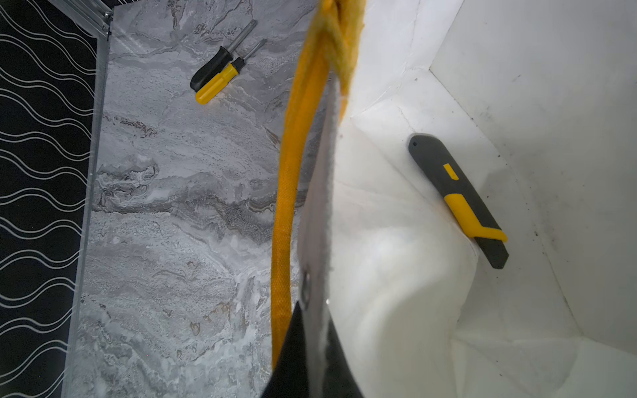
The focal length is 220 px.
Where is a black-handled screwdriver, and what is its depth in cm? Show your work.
Position in the image: (215, 65)
Opposite edges: (192, 89), (256, 20)
Apparent span = √((256 − 192)² + (89 − 20)²) = 94 px
Real span ≈ 14.5 cm
Distance from the camera = focal length × real span ÷ apparent span = 220 × 14.5 ÷ 94 = 33.9 cm
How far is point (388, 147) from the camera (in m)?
0.284
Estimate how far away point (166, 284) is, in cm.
30.2
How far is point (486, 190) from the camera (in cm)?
27.1
